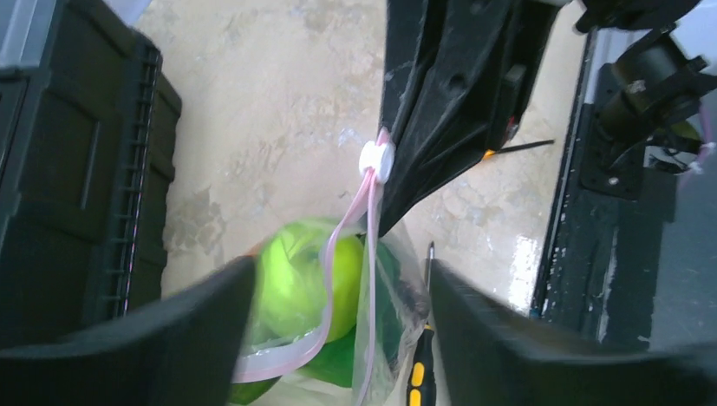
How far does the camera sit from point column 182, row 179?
Point column 182, row 179 sits about 51.6 cm away.
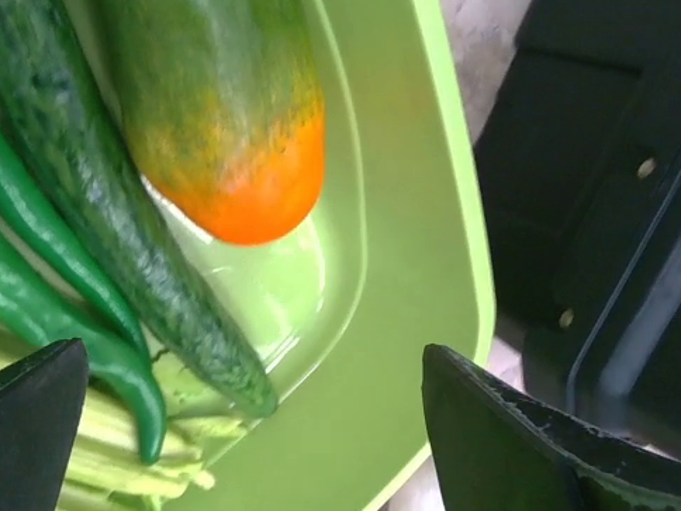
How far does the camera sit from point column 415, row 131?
Point column 415, row 131 sits about 20.2 cm away.
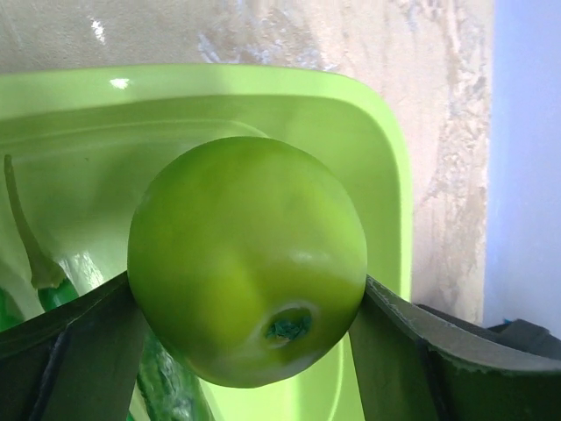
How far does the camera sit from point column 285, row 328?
Point column 285, row 328 sits about 10.4 cm away.
